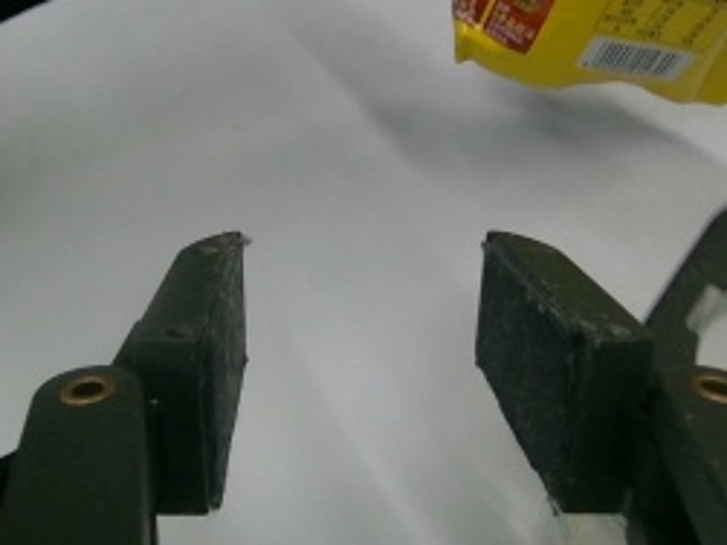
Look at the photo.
In this image, the depth of pixel (476,175) is roughly 9.7 inches.
Looking through the camera, pixel (424,137) is about 10.3 inches away.
Seen from the camera, pixel (131,300) lies at a depth of 9.2 inches.
